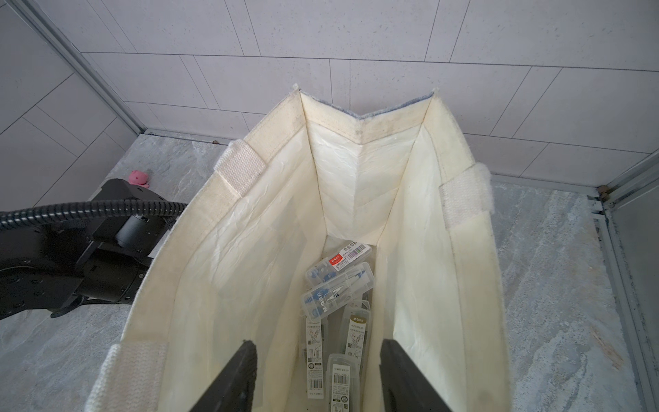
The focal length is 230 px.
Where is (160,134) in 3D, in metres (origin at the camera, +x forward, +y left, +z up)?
(0.702, 0.482, 0.239)

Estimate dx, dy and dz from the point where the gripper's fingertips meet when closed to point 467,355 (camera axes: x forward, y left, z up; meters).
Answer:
(0.044, -0.089, -0.027)

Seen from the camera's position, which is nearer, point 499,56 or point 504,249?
point 499,56

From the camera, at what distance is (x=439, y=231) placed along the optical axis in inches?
7.40

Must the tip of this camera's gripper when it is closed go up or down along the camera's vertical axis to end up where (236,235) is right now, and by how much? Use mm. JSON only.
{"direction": "up", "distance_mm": 35}

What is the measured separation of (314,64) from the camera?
0.416 m

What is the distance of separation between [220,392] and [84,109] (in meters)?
0.844

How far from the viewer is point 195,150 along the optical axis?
619 millimetres

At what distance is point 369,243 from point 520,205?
12.03 inches

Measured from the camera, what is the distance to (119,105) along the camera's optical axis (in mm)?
649

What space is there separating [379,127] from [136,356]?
23.8 centimetres

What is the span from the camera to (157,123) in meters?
0.683

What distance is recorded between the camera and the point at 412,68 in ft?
1.241

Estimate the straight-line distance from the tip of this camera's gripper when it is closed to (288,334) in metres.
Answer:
0.298

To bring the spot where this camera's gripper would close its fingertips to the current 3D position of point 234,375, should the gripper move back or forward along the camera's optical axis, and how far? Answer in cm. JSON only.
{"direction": "back", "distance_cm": 2.2}

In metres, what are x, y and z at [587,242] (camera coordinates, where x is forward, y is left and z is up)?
(0.401, -0.466, -0.038)

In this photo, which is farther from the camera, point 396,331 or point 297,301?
point 297,301

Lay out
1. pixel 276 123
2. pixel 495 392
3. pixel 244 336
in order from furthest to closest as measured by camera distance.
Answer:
pixel 244 336, pixel 276 123, pixel 495 392

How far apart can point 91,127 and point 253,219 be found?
70.5 cm

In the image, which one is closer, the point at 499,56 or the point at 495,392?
the point at 495,392

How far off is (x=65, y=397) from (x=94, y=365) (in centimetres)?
5.6

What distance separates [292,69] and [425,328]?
1.459 feet

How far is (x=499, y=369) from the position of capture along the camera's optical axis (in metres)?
0.121

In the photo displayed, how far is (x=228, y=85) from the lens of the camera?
19.81 inches

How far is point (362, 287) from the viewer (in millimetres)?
378

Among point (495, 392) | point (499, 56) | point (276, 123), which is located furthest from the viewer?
point (499, 56)

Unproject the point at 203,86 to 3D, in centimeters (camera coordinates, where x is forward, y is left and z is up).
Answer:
(52.1, 26.1, 27.8)
